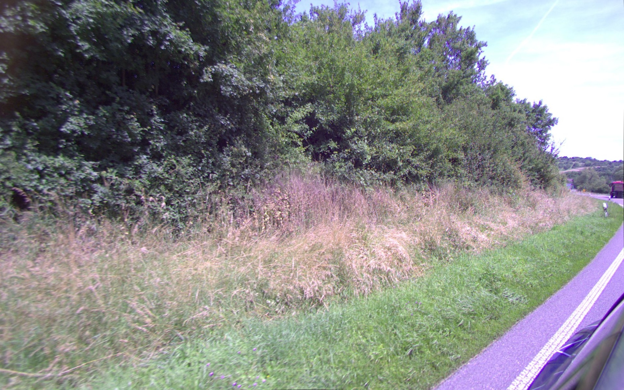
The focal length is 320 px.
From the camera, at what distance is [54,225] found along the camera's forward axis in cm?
486

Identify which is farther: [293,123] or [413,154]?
[413,154]

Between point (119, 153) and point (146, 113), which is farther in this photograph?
point (146, 113)

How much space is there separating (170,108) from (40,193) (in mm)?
2729

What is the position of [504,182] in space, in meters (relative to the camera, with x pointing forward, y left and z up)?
(17.84, -10.89, 0.47)

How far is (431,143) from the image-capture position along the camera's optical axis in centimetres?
1305

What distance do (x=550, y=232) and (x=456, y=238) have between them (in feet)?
18.5

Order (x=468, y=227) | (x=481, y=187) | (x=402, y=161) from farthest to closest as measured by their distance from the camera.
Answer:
(x=481, y=187)
(x=402, y=161)
(x=468, y=227)

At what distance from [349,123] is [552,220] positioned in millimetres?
10401

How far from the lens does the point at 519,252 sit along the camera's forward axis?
7.07m

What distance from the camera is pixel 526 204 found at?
16378mm

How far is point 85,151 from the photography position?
5.80 m

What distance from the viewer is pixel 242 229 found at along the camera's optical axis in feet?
21.5

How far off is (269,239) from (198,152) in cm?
227

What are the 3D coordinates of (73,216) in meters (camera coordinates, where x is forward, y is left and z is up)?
(5.01, 3.63, -0.38)

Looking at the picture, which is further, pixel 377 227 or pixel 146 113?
pixel 377 227

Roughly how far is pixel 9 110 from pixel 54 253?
242cm

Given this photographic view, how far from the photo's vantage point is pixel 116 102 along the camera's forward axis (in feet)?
19.2

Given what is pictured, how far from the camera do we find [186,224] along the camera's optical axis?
625 centimetres

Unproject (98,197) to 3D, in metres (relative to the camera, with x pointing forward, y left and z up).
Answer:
(5.44, 3.53, -0.10)

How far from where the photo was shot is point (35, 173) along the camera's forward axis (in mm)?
5000

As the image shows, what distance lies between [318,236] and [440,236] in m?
3.04

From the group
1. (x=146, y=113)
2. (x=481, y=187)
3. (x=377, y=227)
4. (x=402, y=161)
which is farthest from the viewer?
(x=481, y=187)
